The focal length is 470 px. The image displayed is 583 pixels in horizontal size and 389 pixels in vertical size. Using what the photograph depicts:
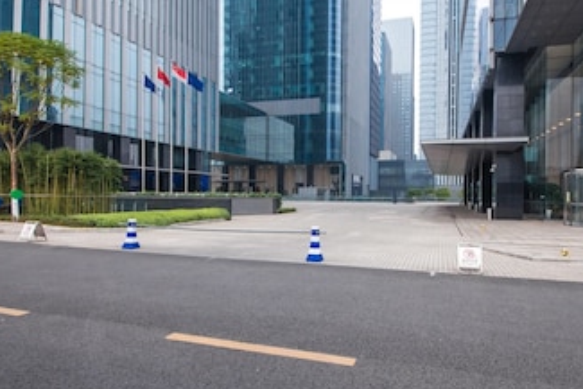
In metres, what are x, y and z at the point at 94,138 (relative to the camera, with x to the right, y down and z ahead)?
(-17.40, -4.92, 42.90)

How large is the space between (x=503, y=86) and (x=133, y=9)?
118 ft

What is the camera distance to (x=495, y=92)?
30.1 m

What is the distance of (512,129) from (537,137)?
217cm

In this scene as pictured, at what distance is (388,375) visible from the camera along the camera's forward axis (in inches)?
164

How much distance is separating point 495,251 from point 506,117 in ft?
62.0

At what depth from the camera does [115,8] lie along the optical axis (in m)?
45.3

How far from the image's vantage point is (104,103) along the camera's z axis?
43423 mm

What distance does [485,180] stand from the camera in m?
39.3

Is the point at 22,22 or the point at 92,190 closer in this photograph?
the point at 92,190

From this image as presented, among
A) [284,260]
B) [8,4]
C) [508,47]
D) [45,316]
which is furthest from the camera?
[8,4]

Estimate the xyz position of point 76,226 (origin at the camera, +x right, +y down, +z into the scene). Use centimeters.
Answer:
(-865, 132, 1953)

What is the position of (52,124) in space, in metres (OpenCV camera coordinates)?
(-18.65, -5.49, 38.15)

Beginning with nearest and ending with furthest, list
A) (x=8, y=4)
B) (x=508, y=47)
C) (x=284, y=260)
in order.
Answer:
1. (x=284, y=260)
2. (x=508, y=47)
3. (x=8, y=4)

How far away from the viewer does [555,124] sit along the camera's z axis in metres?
27.2

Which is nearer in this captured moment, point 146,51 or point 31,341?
point 31,341

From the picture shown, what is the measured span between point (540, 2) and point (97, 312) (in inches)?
973

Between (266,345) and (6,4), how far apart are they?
135 ft

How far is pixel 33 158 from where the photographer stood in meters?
23.3

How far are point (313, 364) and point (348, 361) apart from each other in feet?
1.20

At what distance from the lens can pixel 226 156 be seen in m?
79.1

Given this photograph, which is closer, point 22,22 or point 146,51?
point 22,22

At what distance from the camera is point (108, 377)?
4.14 meters
